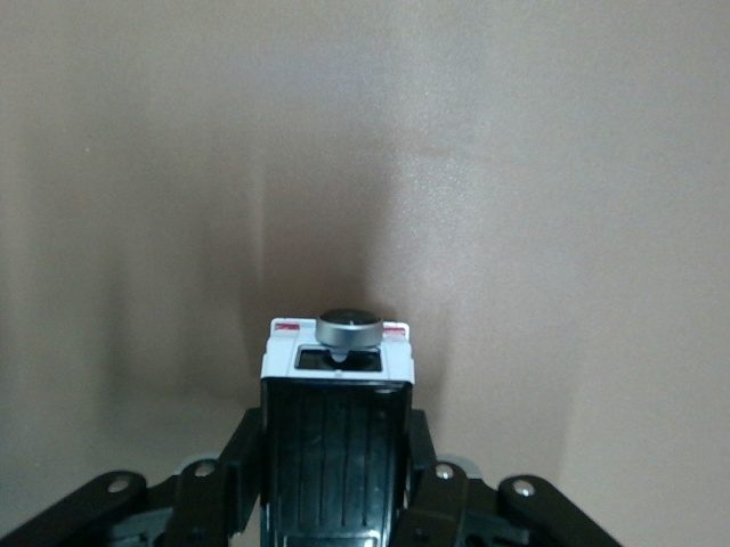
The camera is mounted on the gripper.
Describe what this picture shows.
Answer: A black and white object with a round silver and black piece on it sits between your black gripper fingers, in front of a plain, slightly shiny beige-grey surface.
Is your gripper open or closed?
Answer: Closed around an object
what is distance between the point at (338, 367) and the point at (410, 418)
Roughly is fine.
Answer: 3 cm
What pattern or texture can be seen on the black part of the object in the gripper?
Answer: It has raised ridges running lengthwise along it.
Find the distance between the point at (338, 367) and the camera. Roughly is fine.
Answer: 13 cm
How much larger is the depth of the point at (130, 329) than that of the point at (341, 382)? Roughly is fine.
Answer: 4 cm
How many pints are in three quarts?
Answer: Six pints
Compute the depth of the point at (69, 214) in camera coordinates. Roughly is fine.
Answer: 15 cm
